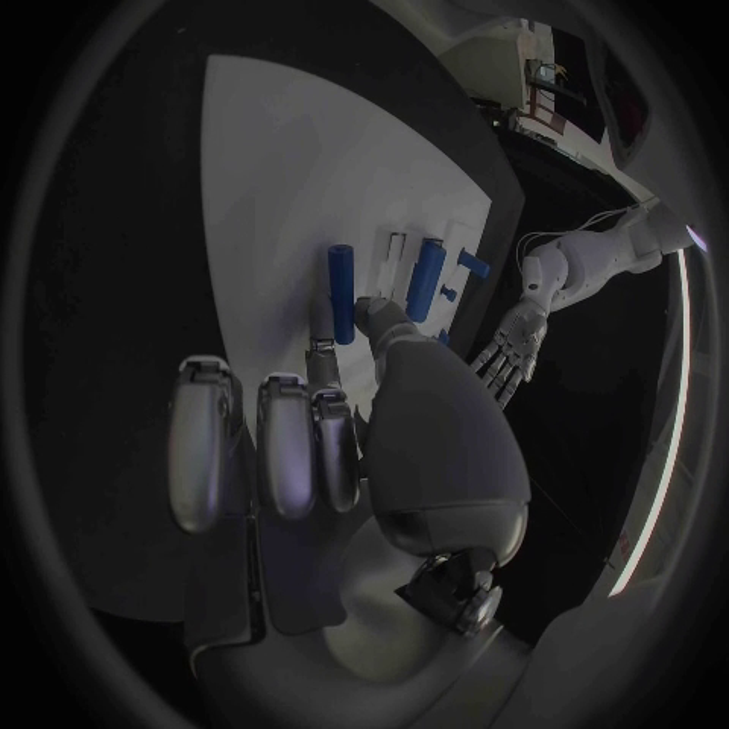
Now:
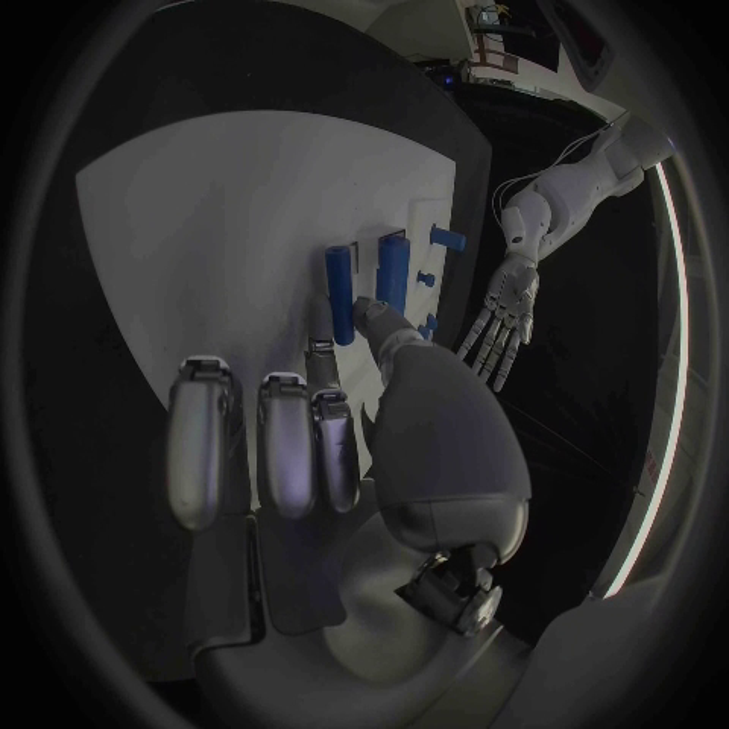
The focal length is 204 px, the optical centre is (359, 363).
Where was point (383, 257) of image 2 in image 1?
[423, 255]
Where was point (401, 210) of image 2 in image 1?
[441, 224]
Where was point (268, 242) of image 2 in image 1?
[340, 204]
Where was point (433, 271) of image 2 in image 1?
[456, 288]
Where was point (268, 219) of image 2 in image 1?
[345, 186]
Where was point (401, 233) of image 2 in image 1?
[439, 242]
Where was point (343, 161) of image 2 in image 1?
[407, 166]
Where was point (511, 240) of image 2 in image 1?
[527, 286]
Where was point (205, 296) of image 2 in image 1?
[282, 224]
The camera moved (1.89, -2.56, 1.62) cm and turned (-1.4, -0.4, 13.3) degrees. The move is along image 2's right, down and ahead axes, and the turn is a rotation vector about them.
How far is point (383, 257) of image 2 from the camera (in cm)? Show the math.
Same point in image 1: (423, 255)
Lens distortion: too large to triangulate
Depth by eye ≈ 14.1 cm
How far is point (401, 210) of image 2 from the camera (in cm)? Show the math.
Same point in image 1: (441, 224)
Lens distortion: too large to triangulate
Depth by eye ≈ 17.5 cm
